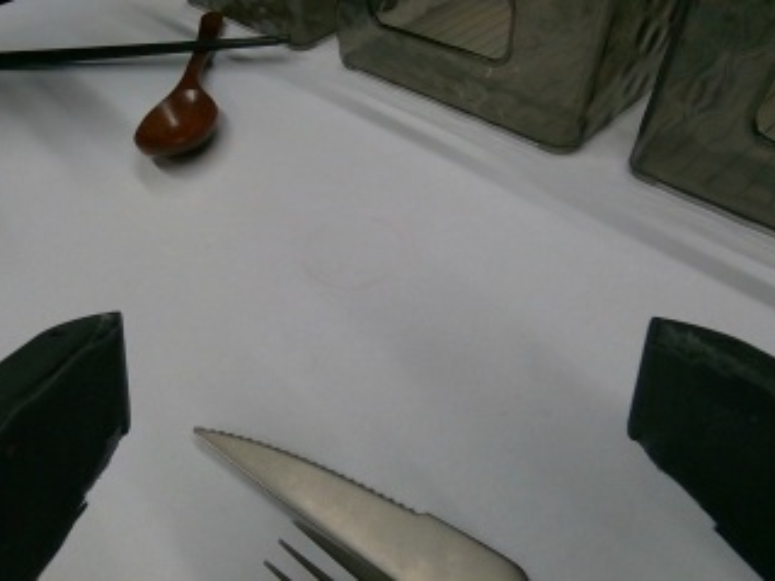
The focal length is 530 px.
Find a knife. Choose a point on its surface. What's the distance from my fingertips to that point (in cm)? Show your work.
Where the fingertips would meet: pixel (365, 321), depth ~ 11.2 cm
Knife: pixel (412, 545), depth ~ 13.3 cm
Forward = object depth - fingertip depth = 13.3 - 11.2 = 2.1 cm
Right of the fingertips ~ 1.4 cm
Down from the fingertips ~ 5.8 cm
Total distance = sqrt(forward**2 + right**2 + down**2) = sqrt(2.1**2 + 1.4**2 + 5.8**2) = 6.3 cm
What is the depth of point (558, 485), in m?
0.14
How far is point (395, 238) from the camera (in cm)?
20.6
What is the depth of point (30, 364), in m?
0.07
